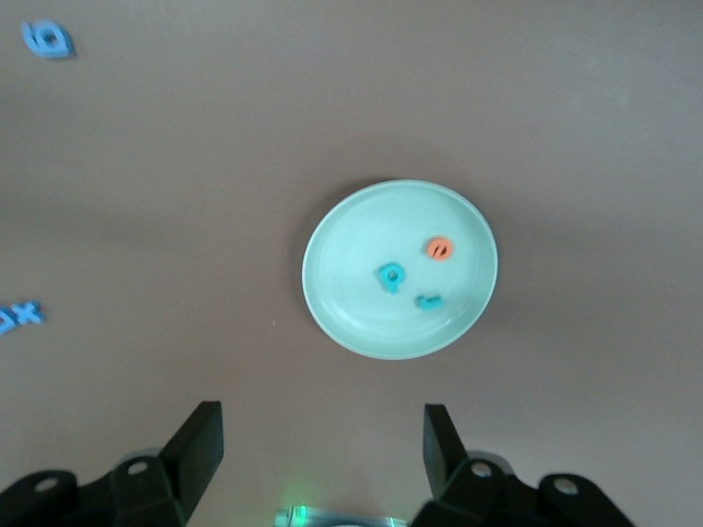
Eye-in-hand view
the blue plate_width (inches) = 8
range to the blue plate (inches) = 17
